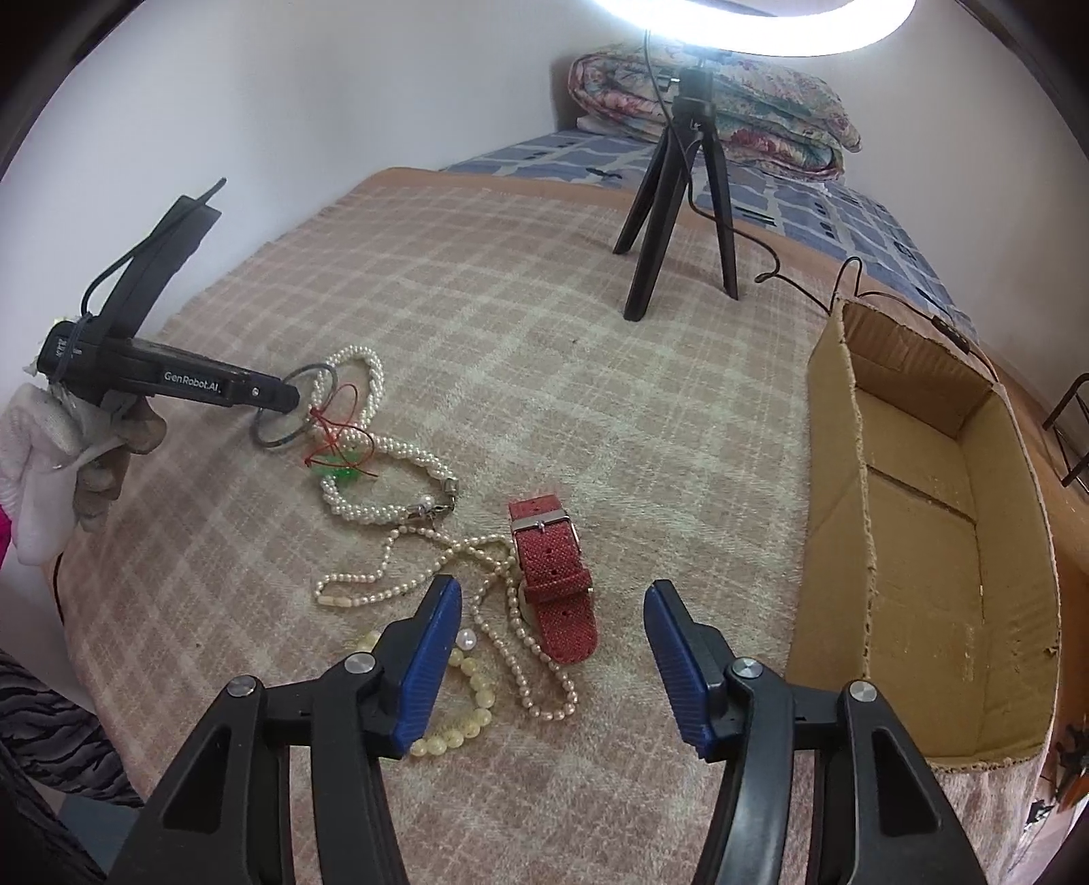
Q1. Estimate the red watch's real width, not how big it looks in the image. I need it in centimetres.
A1. About 2.0cm

Q2. Which of the black tripod and the red watch is at the front, depth-wise?
A2. The red watch

Q3. Give an estimate of the overall length of the red watch. I need it in centimetres.
A3. About 5.8cm

Q4. Say how far the cardboard box at (902, 428) is from the red watch at (550, 554). I need it in centimetres.
A4. About 27.2cm

